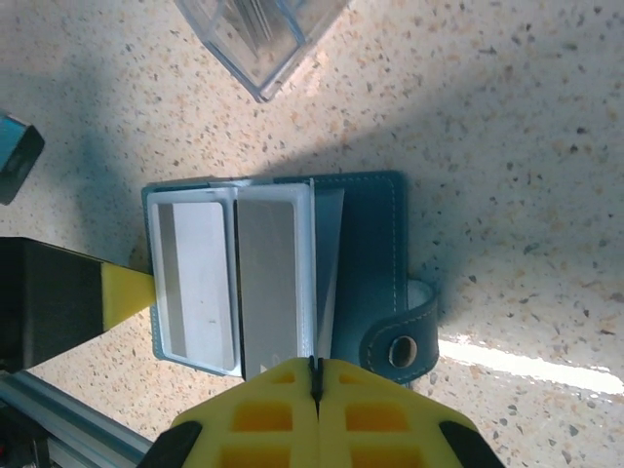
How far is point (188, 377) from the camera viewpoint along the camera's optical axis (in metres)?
0.231

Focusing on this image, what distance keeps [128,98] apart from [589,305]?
245mm

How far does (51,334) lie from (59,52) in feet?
0.636

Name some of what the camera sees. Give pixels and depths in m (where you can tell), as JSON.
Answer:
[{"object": "snap strap", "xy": [400, 346], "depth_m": 0.113}, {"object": "thin pale sleeve leaf", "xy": [330, 273], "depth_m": 0.140}, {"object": "clear tray", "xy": [258, 39]}]

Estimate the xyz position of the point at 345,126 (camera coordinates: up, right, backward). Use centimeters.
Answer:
(4.5, 1.3, -15.3)

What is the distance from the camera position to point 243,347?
6.86 inches

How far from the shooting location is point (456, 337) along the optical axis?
14.2 centimetres

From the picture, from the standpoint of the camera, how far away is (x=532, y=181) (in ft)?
0.399

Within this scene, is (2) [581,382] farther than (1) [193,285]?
No

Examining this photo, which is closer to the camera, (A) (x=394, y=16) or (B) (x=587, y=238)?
(B) (x=587, y=238)

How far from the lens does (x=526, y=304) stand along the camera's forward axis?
12.8cm

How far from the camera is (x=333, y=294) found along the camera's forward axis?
14.9 centimetres

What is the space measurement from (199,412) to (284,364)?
24mm

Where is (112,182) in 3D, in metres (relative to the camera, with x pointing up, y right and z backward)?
(0.035, -0.129, -0.244)

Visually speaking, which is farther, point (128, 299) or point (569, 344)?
point (128, 299)

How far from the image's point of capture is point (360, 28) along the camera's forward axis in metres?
0.144

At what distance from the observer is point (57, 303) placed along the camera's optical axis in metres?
0.178
